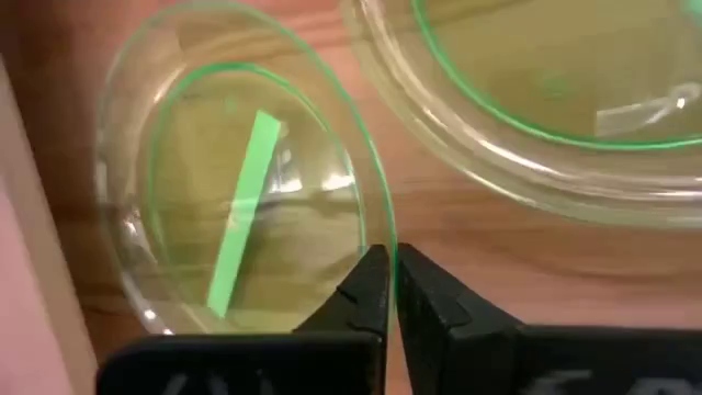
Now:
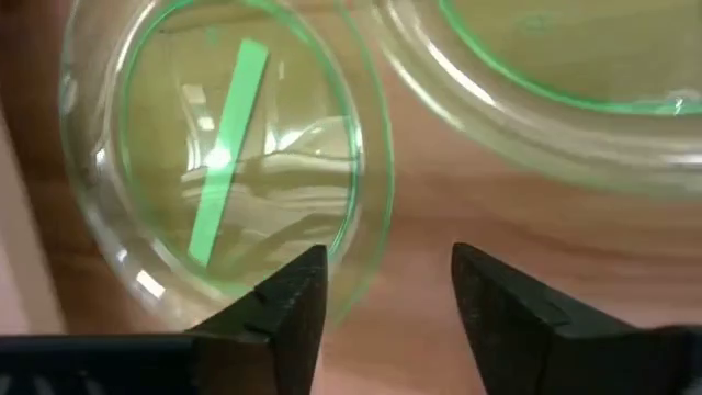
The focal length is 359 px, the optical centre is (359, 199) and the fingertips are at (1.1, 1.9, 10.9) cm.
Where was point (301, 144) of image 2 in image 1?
[310, 195]
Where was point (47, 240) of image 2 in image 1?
[78, 287]
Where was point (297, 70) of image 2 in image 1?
[304, 129]
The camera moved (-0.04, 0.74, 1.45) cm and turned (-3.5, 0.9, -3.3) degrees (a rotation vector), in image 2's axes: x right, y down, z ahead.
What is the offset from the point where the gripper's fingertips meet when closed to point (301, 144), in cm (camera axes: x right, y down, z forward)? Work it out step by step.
In image 1: (310, 195)
Lens distortion: small
Corrected for the turn = (310, 195) rotated by (3.5, -0.9, 3.3) degrees = (305, 170)
Shift in y = 170 - 144 = 26 px
Pixels from centre = 170 - 199 = -29 px
Depth = (focal length * move down - pixels from centre * move ahead) / shift = (359 * 0.74 - (-29) * 1.45) / 26 = (265.66 - (-42.05)) / 26 = 307.71 / 26 = 11.8 cm
Right of the camera = (x - centre x) * depth / focal length = (301 - 359) * 11.8 / 359 = -1.9 cm
Down from the camera = (y - centre y) * depth / focal length = (144 - 199) * 11.8 / 359 = -1.8 cm
From the fingertips = (right, down, depth) - fingertips = (-1.9, -1.8, 11.8) - (1.1, 1.9, 10.9) = (-3.0, -3.7, 0.9) cm
Between the fingers? no
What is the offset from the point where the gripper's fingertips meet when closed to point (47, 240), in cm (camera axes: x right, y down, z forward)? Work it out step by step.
In image 1: (78, 287)
Lens distortion: small
Corrected for the turn = (78, 287) rotated by (3.5, -0.9, 3.3) degrees = (68, 249)
Shift in x = 68 - 47 = 21 px
Pixels from centre = 68 - 359 = -291 px
Depth = (focal length * move right - pixels from centre * move ahead) / shift = (359 * (-0.04) - (-291) * 1.45) / 21 = (-14.36 - (-421.95)) / 21 = 407.59 / 21 = 19.4 cm
Right of the camera ~ -17.1 cm
Down from the camera ~ 2.2 cm
From the fingertips = (right, down, depth) - fingertips = (-17.1, 2.2, 19.4) - (1.1, 1.9, 10.9) = (-18.2, 0.3, 8.5) cm
Between the fingers? no
